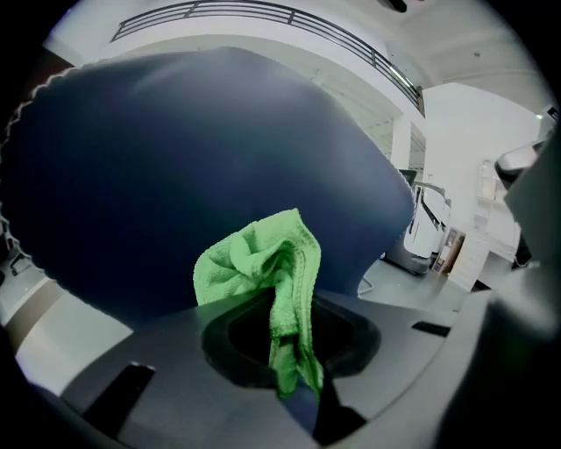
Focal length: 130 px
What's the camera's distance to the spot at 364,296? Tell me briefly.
The depth is 0.85 meters.
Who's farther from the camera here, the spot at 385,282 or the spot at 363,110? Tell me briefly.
The spot at 363,110.
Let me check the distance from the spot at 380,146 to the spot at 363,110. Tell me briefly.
That's roughly 1.86 meters.
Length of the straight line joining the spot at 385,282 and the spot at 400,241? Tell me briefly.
roughly 0.65 meters
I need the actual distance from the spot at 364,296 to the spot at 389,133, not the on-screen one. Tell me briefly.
3.85 meters or so.
